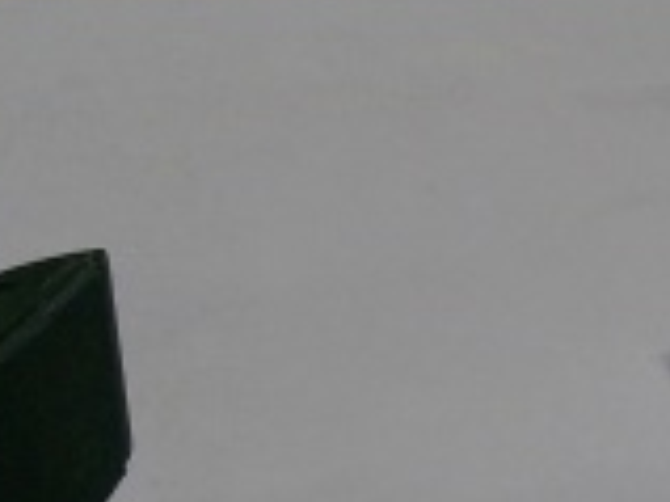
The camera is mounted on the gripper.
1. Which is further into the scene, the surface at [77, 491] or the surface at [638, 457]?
The surface at [638, 457], by depth.
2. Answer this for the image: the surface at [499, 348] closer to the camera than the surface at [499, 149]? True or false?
true
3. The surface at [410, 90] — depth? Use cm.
The depth is 34.1 centimeters.
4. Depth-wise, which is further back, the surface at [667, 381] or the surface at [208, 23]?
The more distant is the surface at [208, 23].
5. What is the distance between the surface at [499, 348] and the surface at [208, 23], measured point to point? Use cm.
Approximately 18.8 centimeters.
